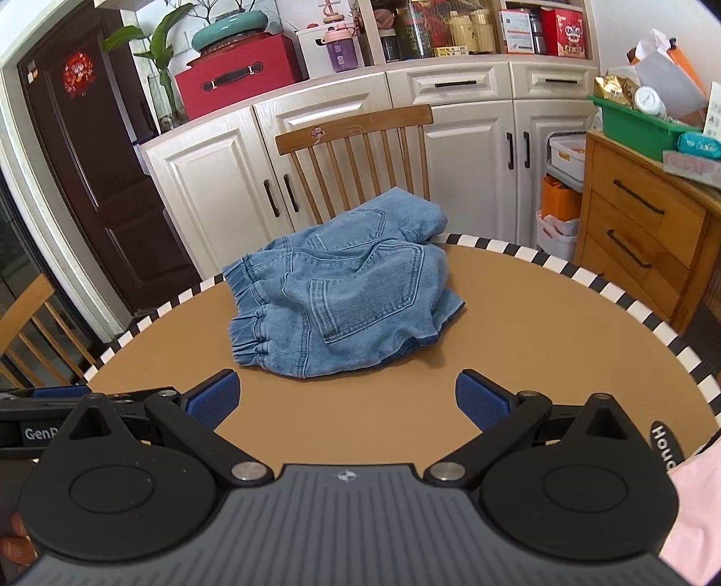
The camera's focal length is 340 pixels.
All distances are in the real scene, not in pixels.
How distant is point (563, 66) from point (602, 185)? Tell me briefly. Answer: Roughly 0.539 m.
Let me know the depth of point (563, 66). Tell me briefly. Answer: About 0.772 m.
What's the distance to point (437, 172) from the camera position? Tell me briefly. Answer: Somewhere near 1.039 m.
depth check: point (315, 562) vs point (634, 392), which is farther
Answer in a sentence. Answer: Point (634, 392) is the farther one.
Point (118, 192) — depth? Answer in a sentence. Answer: Its depth is about 1.416 m.
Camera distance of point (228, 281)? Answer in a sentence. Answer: It's about 0.442 m away.
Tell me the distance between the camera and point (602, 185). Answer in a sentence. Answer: Its depth is about 0.649 m.
